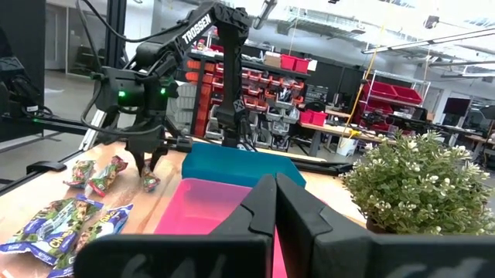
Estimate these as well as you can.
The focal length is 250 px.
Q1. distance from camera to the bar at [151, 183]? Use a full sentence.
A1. The bar at [151, 183] lies at roughly 49.5 centimetres from the camera.

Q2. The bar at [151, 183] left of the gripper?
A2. Yes

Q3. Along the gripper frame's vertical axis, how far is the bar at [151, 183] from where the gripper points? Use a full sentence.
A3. From the hand camera's perspective, the bar at [151, 183] is offset from the gripper centerline by 19.9 centimetres down.

